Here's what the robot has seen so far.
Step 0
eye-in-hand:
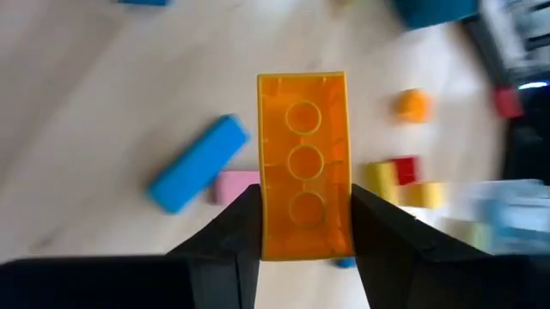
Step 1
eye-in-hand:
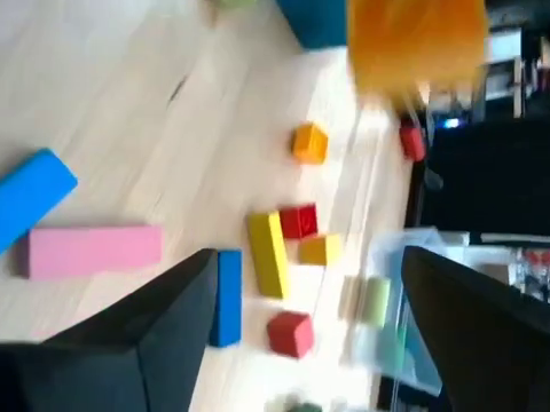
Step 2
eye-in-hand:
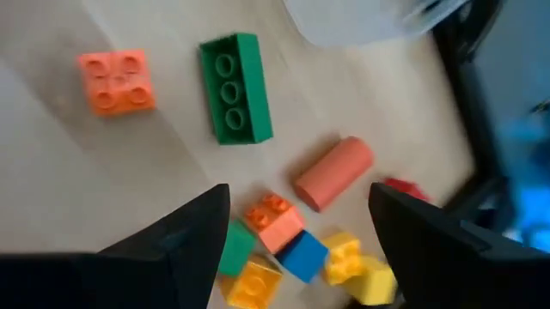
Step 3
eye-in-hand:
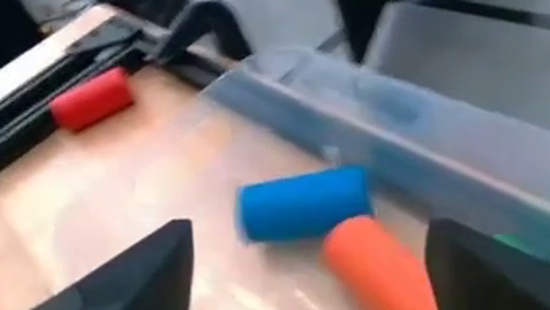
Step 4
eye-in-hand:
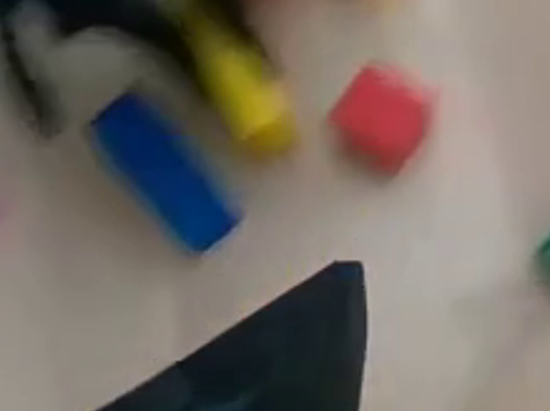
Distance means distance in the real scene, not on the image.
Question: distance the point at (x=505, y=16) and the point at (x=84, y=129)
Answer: 7.4 in

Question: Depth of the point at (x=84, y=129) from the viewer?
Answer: 14.7 in

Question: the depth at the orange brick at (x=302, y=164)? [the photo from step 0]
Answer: 3.8 in

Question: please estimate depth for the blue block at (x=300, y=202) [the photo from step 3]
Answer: 9.7 in

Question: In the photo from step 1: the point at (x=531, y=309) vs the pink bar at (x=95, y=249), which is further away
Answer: The pink bar at (x=95, y=249)

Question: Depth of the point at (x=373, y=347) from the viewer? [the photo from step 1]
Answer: 20.7 in

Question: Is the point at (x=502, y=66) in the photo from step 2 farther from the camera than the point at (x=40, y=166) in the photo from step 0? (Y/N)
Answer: Y

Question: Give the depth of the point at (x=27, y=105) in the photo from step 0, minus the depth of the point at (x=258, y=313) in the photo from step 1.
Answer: -7.4 in

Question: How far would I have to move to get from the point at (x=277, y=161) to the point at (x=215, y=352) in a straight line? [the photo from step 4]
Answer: 10.7 in

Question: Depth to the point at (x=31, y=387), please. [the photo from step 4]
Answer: 13.6 in

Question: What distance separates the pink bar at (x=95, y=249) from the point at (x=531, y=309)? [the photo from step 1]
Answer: 7.7 in

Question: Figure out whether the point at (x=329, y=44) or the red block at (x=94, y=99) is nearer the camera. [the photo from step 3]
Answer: The red block at (x=94, y=99)

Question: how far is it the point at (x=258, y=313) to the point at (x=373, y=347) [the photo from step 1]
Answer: 10.6 in

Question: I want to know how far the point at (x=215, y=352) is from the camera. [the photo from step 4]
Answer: 3.2 in

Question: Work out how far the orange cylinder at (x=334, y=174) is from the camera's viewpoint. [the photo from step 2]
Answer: 8.2 in

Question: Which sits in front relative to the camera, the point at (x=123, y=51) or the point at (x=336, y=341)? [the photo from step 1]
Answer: The point at (x=123, y=51)

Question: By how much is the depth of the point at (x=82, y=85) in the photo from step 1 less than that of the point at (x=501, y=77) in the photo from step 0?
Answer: 12.6 in

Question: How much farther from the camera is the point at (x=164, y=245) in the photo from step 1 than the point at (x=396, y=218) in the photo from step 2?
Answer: 6.4 in

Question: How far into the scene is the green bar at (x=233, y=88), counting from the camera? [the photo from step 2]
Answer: 6.9 in

